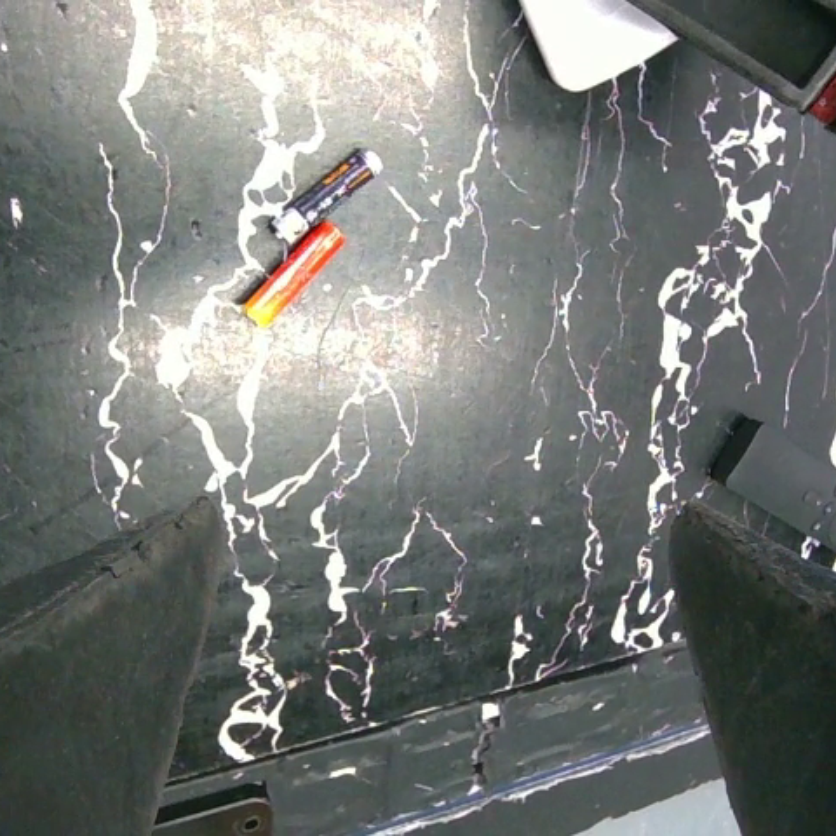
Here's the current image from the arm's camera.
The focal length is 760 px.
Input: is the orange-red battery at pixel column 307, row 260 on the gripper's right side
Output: no
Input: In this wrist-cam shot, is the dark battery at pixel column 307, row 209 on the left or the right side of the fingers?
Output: left
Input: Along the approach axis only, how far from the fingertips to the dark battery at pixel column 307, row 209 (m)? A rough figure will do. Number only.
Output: 0.14
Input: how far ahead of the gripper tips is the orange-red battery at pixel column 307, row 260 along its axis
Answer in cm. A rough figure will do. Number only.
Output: 12
